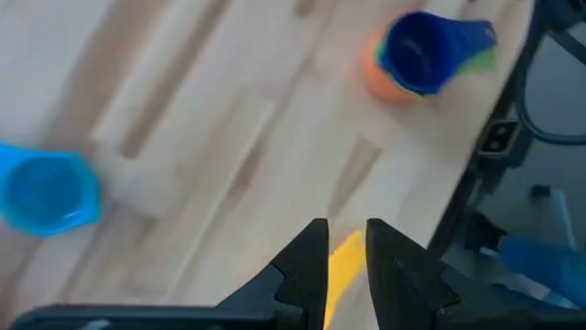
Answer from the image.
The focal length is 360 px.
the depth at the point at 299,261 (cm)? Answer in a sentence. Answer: I'd estimate 7.5 cm.
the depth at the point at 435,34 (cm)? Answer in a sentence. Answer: I'd estimate 34.4 cm.
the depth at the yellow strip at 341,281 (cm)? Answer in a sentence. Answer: I'd estimate 34.2 cm.
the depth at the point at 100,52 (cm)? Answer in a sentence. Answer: I'd estimate 34.1 cm.
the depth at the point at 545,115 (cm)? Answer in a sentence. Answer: I'd estimate 139.4 cm.
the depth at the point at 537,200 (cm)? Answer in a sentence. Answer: I'd estimate 138.1 cm.
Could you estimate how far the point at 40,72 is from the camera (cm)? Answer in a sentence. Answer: The camera is 33.2 cm from the point at 40,72.
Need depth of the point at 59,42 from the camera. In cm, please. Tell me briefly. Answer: Estimated at 33.5 cm.
